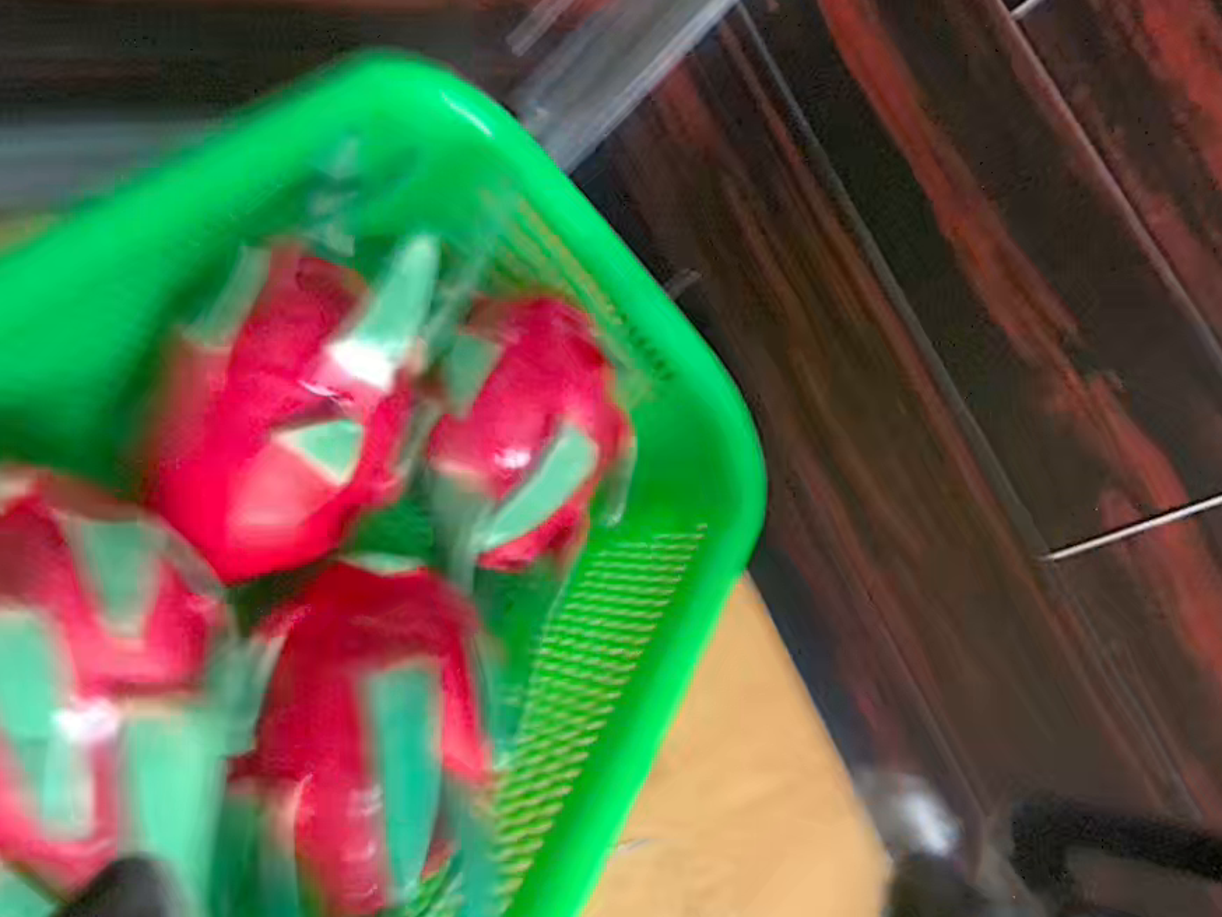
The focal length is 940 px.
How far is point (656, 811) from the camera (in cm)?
46.0
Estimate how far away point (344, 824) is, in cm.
28.1
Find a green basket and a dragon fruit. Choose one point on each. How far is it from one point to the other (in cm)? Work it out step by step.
Green basket: at (11, 366), depth ~ 27.6 cm
Dragon fruit: at (533, 431), depth ~ 37.6 cm
Offset in the image plane ~ 15.8 cm
Depth offset = 37.6 - 27.6 = 10.0 cm
Distance = sqrt(offset in the image plane**2 + depth offset**2) = sqrt(15.8**2 + 10.0**2) = 18.7 cm
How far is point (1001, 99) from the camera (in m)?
0.461
